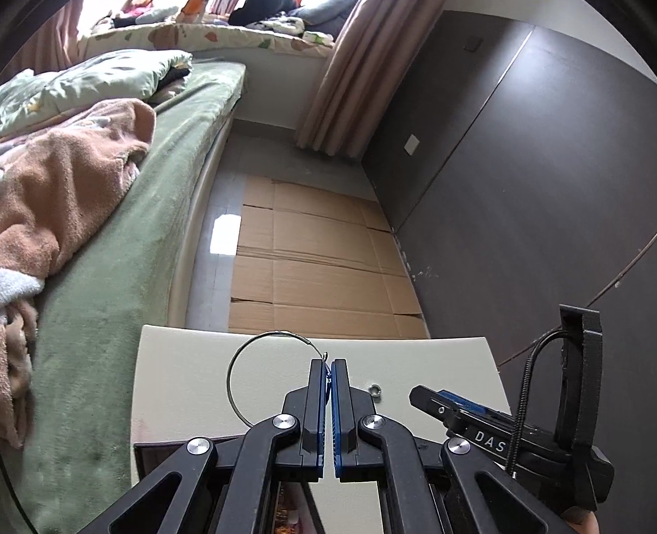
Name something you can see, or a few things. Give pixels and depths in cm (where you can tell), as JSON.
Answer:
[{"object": "ring", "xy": [374, 391]}, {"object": "thin silver wire hoop", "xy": [231, 379]}, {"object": "cream table", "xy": [181, 379], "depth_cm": 18.9}, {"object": "dark wall", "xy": [525, 187], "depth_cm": 61.8}]

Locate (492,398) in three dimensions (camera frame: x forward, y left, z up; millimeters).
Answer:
(284, -217, -167)

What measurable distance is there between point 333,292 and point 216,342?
2.244 feet

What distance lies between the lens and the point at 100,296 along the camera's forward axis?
7.77 inches

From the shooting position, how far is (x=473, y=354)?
323mm

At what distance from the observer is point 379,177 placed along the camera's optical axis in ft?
4.65

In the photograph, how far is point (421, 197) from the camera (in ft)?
3.54

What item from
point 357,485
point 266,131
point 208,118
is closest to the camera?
point 357,485

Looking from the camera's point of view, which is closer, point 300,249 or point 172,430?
point 172,430

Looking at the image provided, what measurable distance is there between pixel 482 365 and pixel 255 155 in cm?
134.7

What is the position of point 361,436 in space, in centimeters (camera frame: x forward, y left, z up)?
(7.3, -1.0, -5.2)

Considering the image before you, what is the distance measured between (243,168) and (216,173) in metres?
0.14

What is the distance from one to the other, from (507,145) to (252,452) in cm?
95.9

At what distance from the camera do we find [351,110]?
126.3 centimetres

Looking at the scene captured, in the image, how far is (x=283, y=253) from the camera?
93.4 cm

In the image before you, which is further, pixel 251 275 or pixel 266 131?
pixel 266 131

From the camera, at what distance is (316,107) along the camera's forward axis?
1.23 m

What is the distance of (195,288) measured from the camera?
0.72 m
